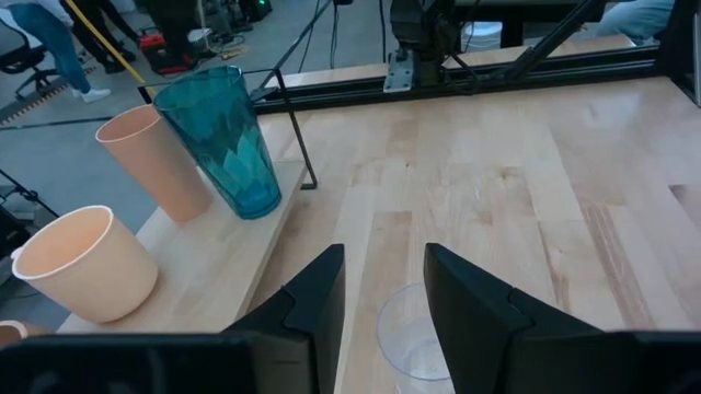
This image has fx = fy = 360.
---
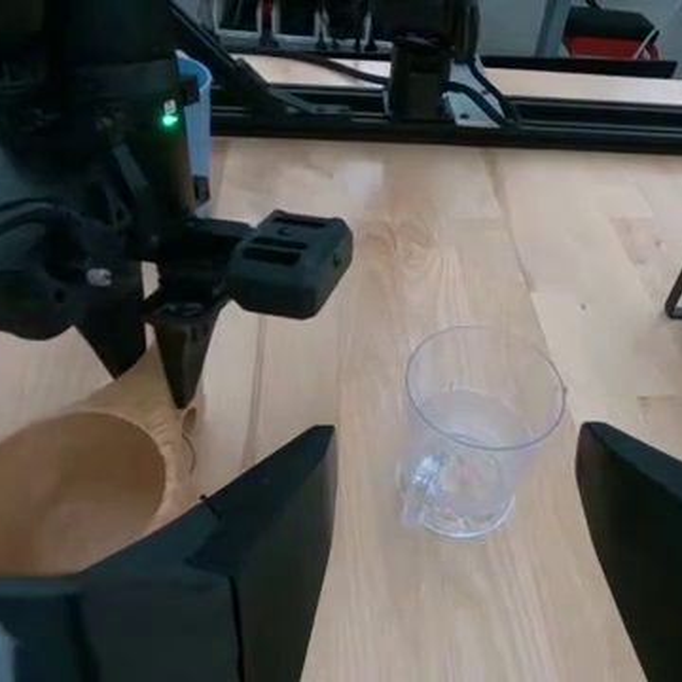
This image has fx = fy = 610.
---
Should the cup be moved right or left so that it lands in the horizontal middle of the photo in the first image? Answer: right
